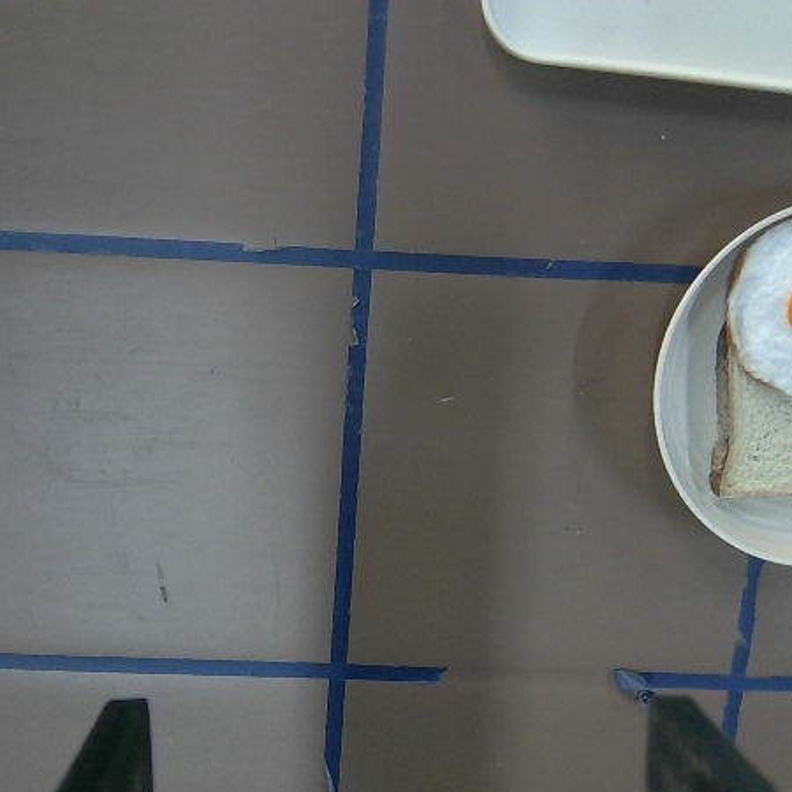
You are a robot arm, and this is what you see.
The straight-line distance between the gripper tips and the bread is 370 millimeters.
